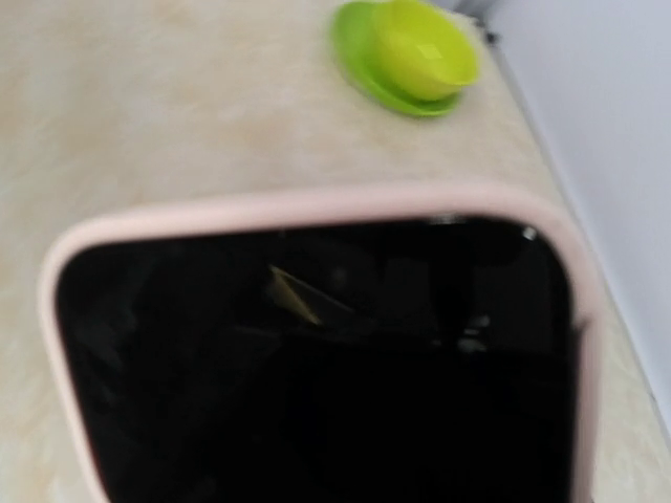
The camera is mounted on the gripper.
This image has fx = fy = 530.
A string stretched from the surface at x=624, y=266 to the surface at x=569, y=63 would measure 24.5 centimeters.
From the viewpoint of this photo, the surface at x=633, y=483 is 41.6 centimeters away.
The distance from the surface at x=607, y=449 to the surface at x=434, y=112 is 34.1 centimeters.
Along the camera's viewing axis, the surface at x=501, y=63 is 65.8 centimeters out.
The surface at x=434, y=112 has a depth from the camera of 48.6 centimeters.
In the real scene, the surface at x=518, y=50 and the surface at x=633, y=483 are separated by 51.9 centimeters, point to point.
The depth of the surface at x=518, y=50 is 64.4 centimeters.
